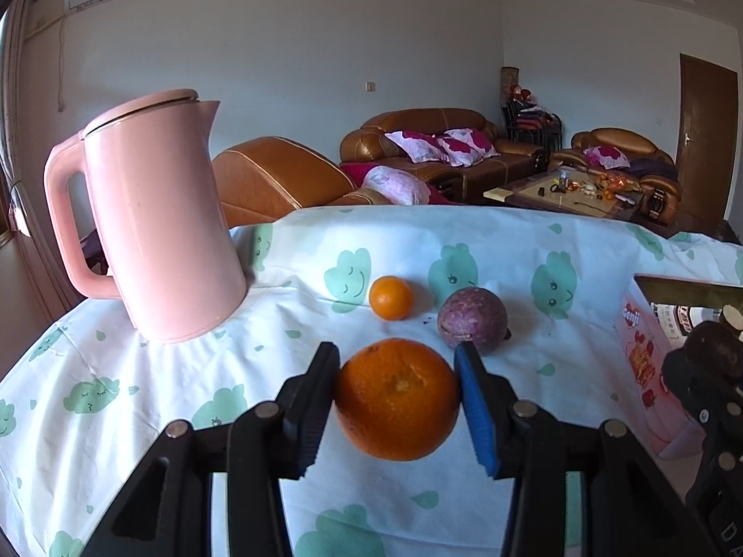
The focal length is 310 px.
Turn the image a quarter turn anticlockwise: which of the passion fruit at (x=471, y=318) or the pink plastic kettle is then nearer the right-hand edge?
Answer:
the passion fruit
Pushing it toward the image centre, which direction does the pink plastic kettle go: right or left?
Answer:
right
Would a right-to-left scan of this photo reach the passion fruit at (x=471, y=318) before the pink plastic kettle?
Answer:
yes
